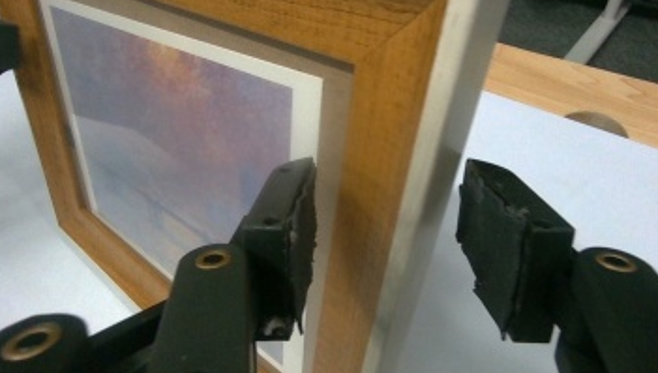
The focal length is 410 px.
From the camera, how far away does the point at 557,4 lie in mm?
1500

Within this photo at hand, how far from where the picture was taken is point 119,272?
245mm

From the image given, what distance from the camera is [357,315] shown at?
0.106 m

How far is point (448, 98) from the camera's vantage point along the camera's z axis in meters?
0.073

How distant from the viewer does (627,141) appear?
0.270 metres

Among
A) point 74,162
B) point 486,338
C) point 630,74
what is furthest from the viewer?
point 630,74

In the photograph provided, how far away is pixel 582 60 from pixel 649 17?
1.363ft

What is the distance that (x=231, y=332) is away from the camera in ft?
0.180

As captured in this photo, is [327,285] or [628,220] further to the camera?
[628,220]

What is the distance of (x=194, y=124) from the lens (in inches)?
5.82

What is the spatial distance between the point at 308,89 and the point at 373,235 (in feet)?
0.120

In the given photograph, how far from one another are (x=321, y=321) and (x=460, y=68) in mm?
84

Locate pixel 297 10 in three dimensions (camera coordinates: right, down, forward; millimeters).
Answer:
(-7, -38, 87)

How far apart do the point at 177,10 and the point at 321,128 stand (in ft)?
0.222

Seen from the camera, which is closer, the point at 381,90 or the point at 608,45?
the point at 381,90

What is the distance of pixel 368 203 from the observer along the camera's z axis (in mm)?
90

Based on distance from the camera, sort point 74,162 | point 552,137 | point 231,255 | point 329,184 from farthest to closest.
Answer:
point 552,137 > point 74,162 > point 329,184 > point 231,255

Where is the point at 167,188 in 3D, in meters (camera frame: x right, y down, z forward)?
(-0.070, 0.001, 0.182)

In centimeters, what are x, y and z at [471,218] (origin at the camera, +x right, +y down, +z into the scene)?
(3.2, 0.7, 9.0)

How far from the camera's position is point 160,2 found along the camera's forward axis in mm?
132

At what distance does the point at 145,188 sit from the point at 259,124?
0.108 meters

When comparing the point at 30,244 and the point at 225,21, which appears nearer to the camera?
the point at 225,21

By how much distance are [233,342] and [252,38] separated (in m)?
0.073
